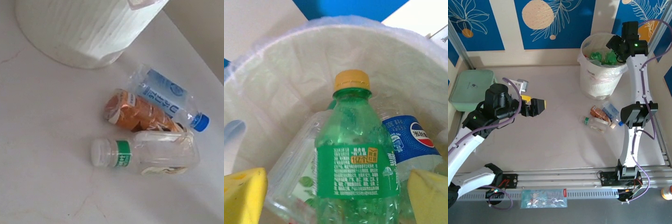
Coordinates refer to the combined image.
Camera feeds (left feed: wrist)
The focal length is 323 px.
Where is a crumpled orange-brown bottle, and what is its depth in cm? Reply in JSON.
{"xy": [140, 113], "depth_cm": 49.5}
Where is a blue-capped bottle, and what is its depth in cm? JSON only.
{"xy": [170, 93], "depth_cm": 55.3}
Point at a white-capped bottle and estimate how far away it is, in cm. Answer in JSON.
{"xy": [149, 154], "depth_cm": 47.2}
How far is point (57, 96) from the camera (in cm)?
51.1
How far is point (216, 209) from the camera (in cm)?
53.7
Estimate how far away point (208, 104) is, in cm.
67.8
